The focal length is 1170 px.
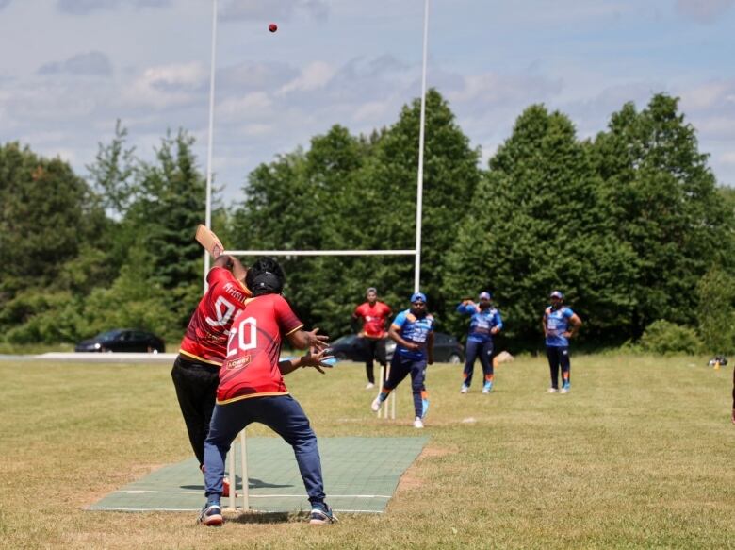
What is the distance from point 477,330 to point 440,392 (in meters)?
1.50

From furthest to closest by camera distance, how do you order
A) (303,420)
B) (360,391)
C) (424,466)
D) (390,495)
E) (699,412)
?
(360,391), (699,412), (424,466), (390,495), (303,420)

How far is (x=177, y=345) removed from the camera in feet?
225

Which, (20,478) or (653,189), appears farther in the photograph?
(653,189)

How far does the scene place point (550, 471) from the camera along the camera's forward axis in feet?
38.3

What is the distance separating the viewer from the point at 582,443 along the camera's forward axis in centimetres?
1433

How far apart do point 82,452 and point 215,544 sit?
688cm

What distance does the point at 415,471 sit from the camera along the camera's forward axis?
11.8 meters

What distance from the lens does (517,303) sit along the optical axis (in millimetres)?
54531

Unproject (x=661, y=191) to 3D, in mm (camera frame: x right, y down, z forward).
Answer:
(14453, -4116, 57500)

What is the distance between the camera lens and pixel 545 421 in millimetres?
17578

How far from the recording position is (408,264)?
5969 centimetres

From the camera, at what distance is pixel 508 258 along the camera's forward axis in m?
54.5

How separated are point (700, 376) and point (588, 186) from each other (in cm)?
2714

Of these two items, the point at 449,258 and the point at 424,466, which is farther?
the point at 449,258

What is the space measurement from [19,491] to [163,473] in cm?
176

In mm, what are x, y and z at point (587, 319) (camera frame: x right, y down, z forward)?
(10553, 2124, 56188)

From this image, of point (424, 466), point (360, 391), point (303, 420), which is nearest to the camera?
point (303, 420)

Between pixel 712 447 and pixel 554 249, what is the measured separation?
40.5 m

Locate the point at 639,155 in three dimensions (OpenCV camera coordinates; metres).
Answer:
(13.93, -6.13, 60.03)

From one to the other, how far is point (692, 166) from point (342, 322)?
19.9m

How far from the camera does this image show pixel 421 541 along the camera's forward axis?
25.7 feet

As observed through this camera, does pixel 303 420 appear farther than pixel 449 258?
No
